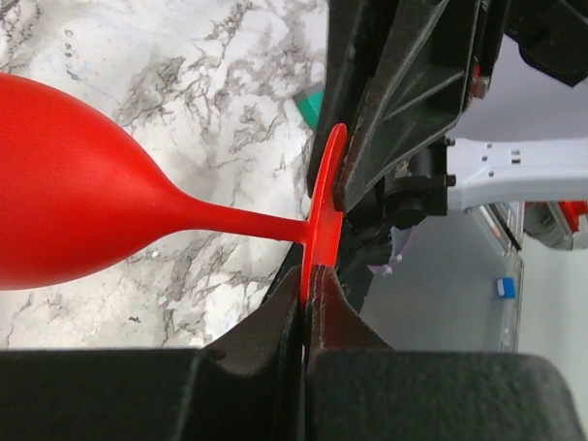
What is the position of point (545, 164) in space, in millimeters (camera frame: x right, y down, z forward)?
(244, -55, 385)

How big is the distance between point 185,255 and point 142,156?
0.232 m

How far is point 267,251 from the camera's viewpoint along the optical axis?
0.437 m

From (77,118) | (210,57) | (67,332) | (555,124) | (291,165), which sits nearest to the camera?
(77,118)

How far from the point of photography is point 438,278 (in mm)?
662

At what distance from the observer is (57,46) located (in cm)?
33.8

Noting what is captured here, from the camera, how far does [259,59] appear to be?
0.491 metres

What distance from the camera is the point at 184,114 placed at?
0.404 meters

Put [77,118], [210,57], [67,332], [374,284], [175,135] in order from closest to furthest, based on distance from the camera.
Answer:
[77,118]
[67,332]
[175,135]
[210,57]
[374,284]

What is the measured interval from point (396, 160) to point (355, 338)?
107 mm

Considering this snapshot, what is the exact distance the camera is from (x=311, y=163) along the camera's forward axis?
163 millimetres

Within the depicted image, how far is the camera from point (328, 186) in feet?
0.468

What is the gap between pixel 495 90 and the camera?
0.653 meters

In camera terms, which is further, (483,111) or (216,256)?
(483,111)

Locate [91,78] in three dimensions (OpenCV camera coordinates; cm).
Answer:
(-16.2, -11.4, 35.0)

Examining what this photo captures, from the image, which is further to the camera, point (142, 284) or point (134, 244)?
point (142, 284)

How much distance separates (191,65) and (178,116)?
0.061 metres

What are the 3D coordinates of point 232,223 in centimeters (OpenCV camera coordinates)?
(-2.1, 0.1, 14.6)

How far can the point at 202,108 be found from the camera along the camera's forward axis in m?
0.420

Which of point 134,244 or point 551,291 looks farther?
point 551,291

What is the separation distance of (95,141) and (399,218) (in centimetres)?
35.6

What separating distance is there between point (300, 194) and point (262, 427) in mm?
437

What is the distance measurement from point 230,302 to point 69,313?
0.436 ft
